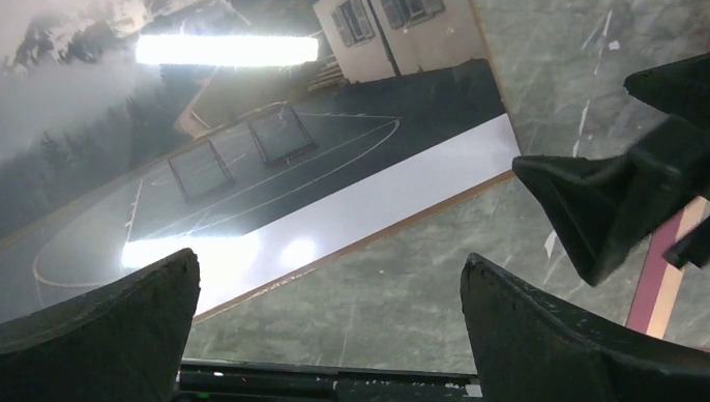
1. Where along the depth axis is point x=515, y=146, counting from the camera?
12.0 inches
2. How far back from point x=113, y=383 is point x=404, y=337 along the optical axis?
9.6 inches
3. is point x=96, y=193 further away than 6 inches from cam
yes
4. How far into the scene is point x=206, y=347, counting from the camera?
12.7 inches
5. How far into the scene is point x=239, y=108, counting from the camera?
11.0 inches
